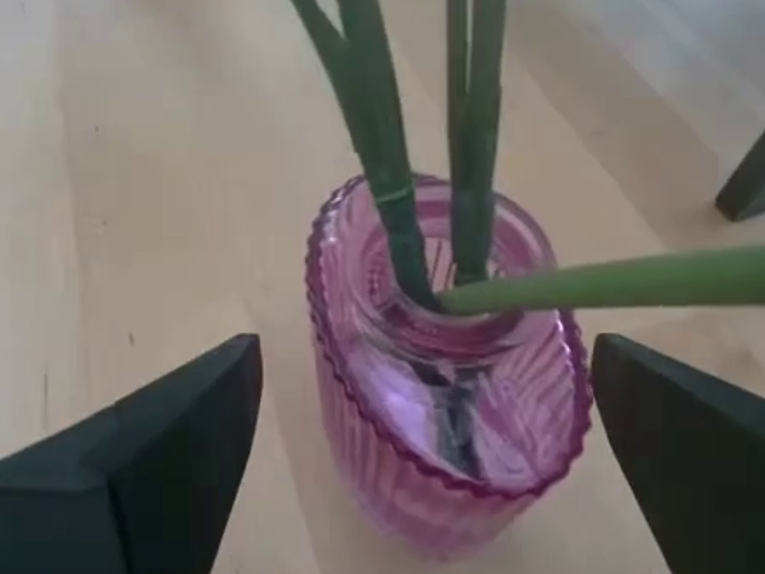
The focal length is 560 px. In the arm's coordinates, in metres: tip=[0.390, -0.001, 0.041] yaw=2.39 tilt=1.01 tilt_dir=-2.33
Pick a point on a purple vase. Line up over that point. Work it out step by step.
Purple vase: at (457, 397)
Where the gripper would land: (438, 362)
Error right in the image ≈ 0.001 m
Error up in the image ≈ -0.011 m
Image right, in the arm's axes = (cos(yaw), sin(yaw)) = (cos(2.39), sin(2.39)) = (-0.731, 0.683)
Image up, in the arm's axes = (-sin(yaw), cos(yaw)) = (-0.683, -0.731)
Move = error right × image right + error up × image up = 0.001 × (-0.731, 0.683) + (-0.011) × (-0.683, -0.731) = (0.007, 0.009) m
Goal = tip + move = (0.390, -0.001) + (0.007, 0.009) = (0.397, 0.008) m
Length of the move = √(0.007² + 0.009²) = 0.011 m
Lined up before the move (within 0.02 m)? 0.011 < 0.02, so yes
